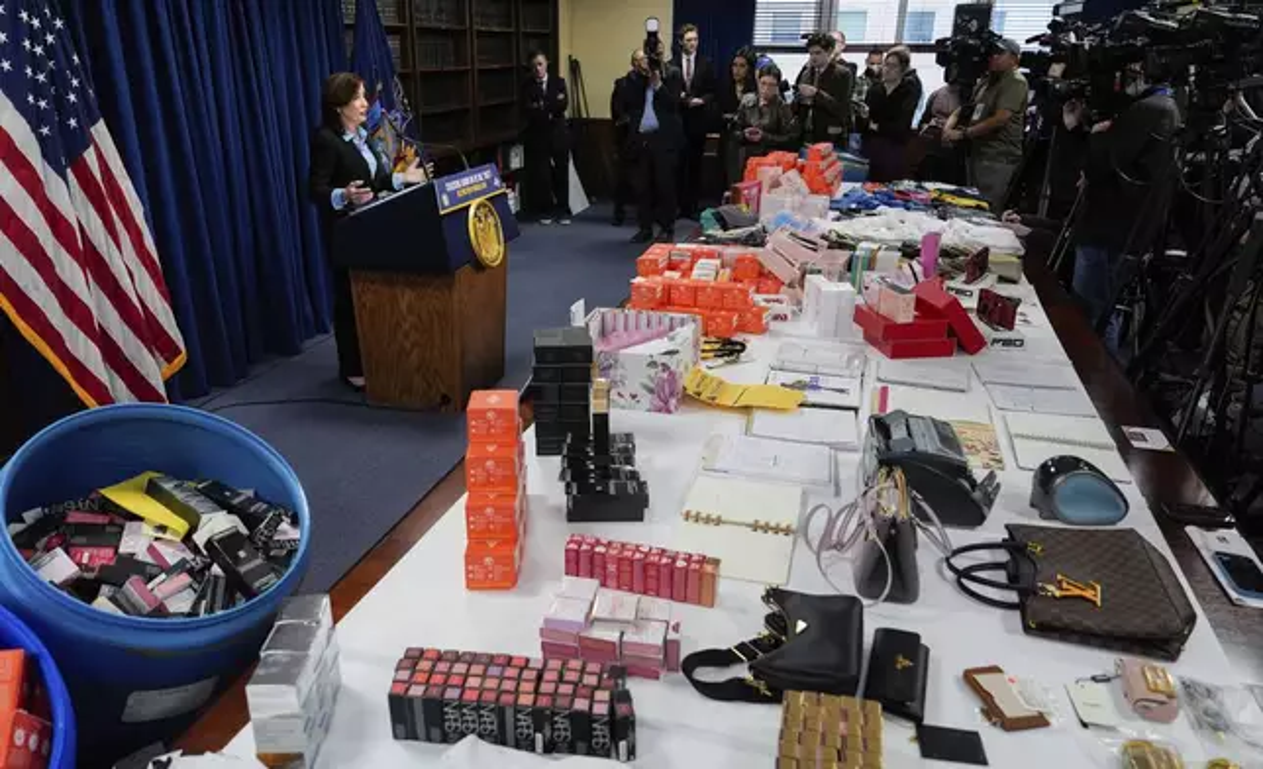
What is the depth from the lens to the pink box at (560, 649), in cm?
114.5
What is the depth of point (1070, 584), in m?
1.272
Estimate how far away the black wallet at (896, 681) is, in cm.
111.5
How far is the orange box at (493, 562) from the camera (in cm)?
130.5
